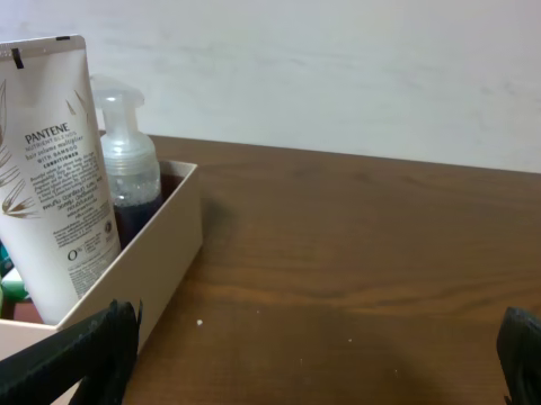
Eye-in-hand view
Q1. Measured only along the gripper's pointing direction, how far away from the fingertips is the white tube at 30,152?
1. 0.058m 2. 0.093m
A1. 2

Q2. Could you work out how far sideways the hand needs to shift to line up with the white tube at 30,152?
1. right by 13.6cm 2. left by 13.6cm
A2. 2

